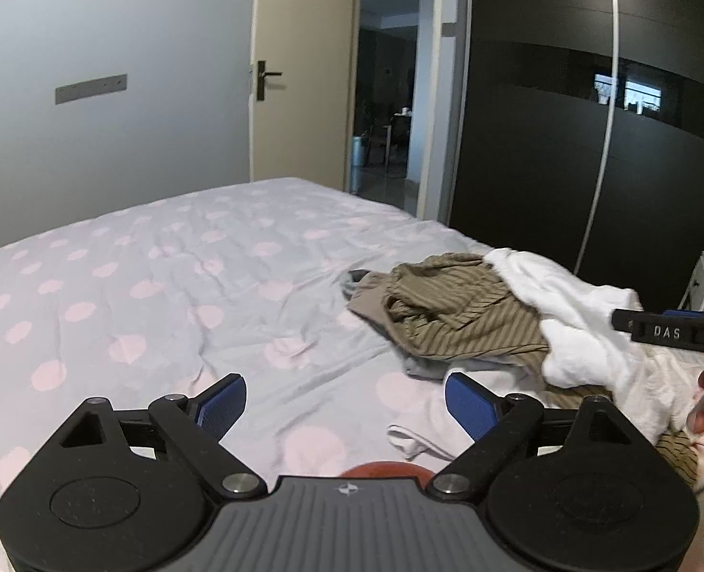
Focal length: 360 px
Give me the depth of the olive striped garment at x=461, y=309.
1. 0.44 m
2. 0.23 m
1
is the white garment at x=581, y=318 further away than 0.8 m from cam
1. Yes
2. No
2
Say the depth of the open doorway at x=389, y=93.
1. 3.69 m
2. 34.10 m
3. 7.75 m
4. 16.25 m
1
